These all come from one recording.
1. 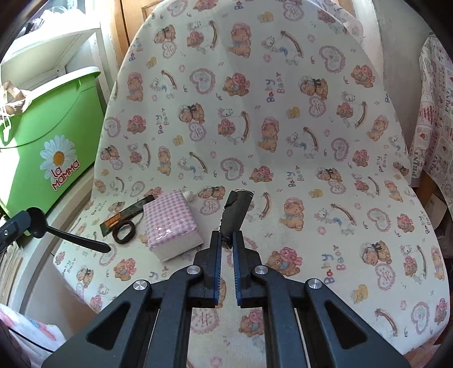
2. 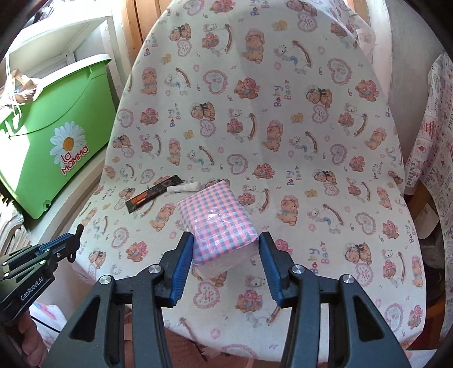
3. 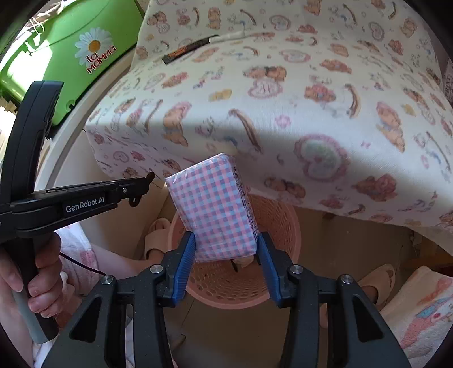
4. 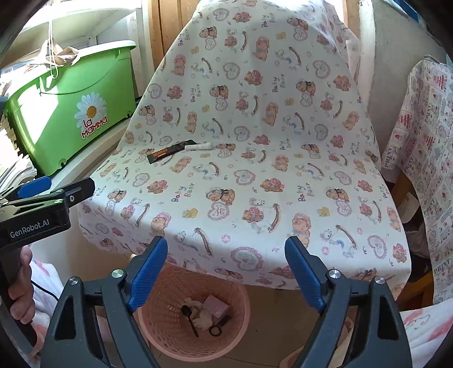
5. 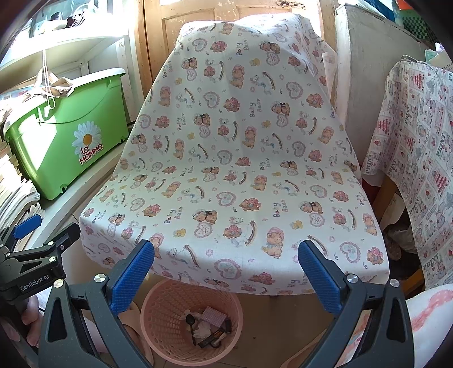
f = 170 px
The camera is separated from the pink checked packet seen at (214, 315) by 45.0 centimeters.
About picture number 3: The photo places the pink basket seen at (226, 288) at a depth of 33.1 centimeters.
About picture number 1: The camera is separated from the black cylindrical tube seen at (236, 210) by 13.0 centimeters.
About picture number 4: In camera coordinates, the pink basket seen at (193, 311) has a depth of 43.7 centimeters.
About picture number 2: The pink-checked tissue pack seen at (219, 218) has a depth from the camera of 12.6 centimeters.
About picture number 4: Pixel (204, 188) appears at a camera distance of 23.7 centimeters.
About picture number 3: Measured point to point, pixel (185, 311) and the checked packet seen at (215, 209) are 49.2 centimeters apart.
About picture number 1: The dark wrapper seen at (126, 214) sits 22.0 centimeters from the camera.
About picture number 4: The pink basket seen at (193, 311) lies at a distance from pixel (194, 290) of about 7.1 centimeters.
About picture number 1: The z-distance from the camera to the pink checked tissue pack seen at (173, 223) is 16.0 centimeters.
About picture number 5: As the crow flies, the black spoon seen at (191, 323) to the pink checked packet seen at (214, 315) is 7.9 centimeters.
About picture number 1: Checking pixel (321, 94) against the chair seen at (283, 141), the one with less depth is pixel (321, 94).
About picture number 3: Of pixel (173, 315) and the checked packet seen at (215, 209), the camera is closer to the checked packet seen at (215, 209).
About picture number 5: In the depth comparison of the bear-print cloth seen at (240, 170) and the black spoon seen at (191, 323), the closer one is the bear-print cloth.
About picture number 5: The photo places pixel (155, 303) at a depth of 35.4 centimeters.
